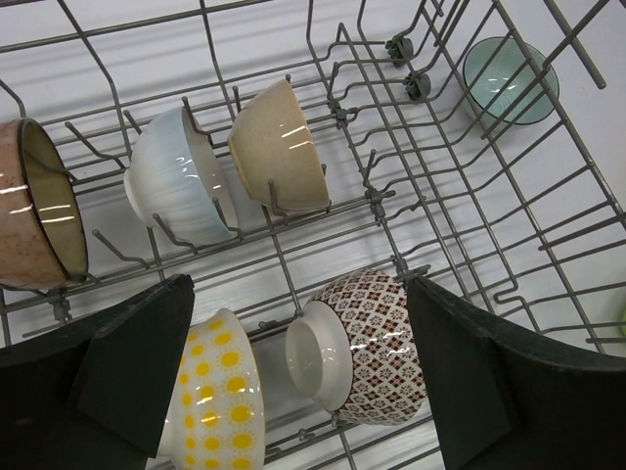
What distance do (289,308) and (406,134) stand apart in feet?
0.76

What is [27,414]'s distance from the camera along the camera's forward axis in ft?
0.21

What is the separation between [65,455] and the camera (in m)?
0.08

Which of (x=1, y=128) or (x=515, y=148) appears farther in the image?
(x=515, y=148)

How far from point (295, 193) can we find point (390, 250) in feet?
0.44

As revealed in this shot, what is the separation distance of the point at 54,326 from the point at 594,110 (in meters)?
0.65

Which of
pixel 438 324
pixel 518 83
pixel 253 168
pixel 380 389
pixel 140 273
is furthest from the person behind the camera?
pixel 518 83

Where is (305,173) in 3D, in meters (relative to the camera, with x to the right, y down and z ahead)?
(-0.008, -0.052, 0.299)

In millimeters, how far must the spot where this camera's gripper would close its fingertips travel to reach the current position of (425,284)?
47

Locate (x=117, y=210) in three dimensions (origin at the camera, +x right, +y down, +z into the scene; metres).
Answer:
(-0.198, -0.030, 0.380)

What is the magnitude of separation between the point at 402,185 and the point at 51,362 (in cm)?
38.0

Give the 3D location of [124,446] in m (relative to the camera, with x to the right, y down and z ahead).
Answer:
(-0.049, 0.052, 0.096)

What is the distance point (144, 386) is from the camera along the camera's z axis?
10.7cm

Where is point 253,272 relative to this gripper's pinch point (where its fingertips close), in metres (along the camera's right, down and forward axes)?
(-0.054, 0.015, 0.223)

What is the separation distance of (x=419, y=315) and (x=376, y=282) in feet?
0.43

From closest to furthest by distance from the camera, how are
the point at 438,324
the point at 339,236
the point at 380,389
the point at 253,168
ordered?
the point at 438,324 < the point at 380,389 < the point at 253,168 < the point at 339,236

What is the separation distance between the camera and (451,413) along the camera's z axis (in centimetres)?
10.4

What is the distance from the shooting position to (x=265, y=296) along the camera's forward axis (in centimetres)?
36.9

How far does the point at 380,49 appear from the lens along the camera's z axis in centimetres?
46.2

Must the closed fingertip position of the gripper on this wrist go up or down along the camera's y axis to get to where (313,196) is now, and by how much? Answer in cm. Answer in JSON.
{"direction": "up", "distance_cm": 5.3}

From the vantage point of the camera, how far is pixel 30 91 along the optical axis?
0.41 meters

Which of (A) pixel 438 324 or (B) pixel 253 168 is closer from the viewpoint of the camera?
(A) pixel 438 324

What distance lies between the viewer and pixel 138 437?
103mm

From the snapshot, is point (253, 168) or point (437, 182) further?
point (437, 182)

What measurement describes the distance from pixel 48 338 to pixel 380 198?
0.33 metres

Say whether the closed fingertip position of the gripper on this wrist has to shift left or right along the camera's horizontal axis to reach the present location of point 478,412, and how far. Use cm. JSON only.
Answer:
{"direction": "right", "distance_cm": 4.3}

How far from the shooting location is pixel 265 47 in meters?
0.45
